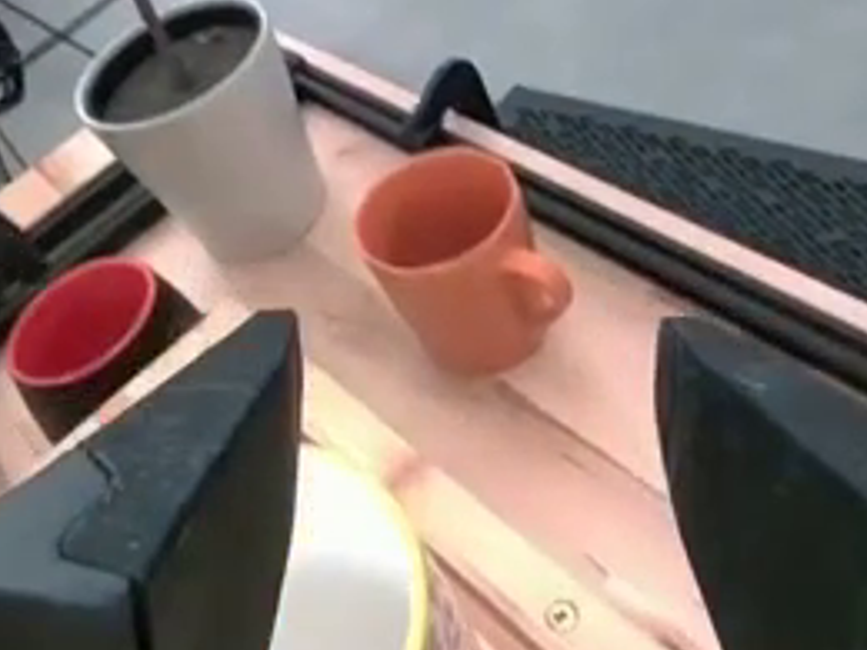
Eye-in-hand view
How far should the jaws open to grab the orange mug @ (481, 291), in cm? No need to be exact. 8 cm
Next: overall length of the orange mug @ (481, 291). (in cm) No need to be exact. 12 cm
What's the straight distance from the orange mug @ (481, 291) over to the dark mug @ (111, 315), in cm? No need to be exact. 20 cm
